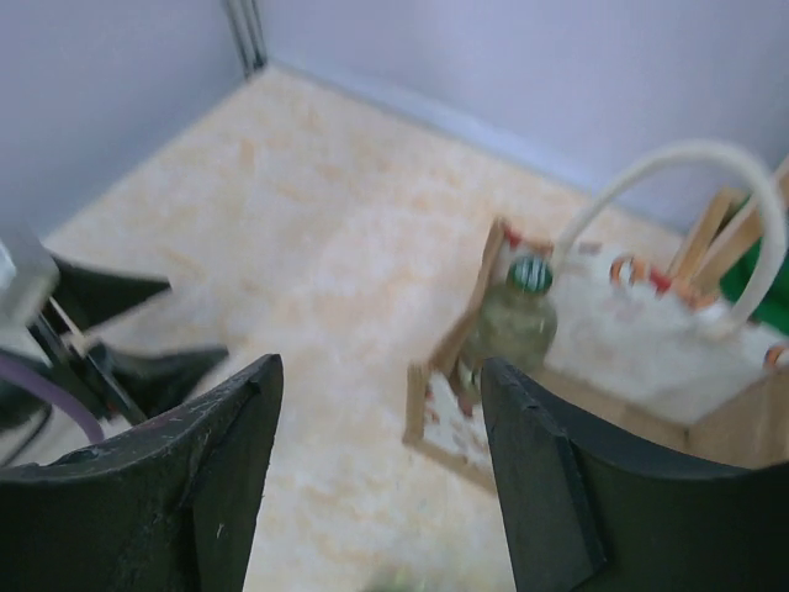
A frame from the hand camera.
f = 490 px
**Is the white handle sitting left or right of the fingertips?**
For the white handle, it's right.

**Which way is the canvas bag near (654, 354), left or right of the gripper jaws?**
Easy: right.

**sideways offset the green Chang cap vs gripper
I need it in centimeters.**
Around 9 cm right.

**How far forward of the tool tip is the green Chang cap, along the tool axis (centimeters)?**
The green Chang cap is 12 cm ahead.

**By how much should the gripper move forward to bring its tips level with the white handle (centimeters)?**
13 cm or so.

